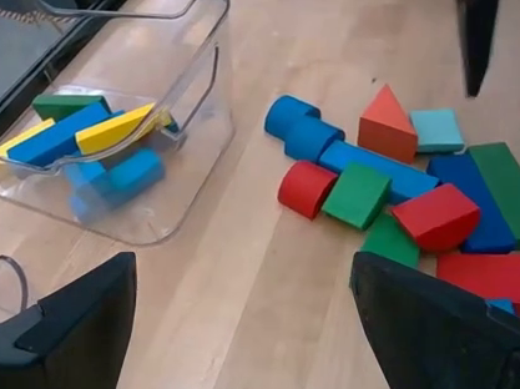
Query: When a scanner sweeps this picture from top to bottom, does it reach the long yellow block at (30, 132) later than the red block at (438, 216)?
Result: no
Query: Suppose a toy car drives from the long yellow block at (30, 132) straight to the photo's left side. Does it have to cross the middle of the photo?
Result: no
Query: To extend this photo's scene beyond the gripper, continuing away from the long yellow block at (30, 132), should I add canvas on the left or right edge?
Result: right
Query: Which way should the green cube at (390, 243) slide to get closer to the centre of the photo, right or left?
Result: left
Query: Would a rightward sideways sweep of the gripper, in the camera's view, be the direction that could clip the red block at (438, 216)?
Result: yes
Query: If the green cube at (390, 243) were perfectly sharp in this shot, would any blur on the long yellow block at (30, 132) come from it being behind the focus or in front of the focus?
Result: behind the focus
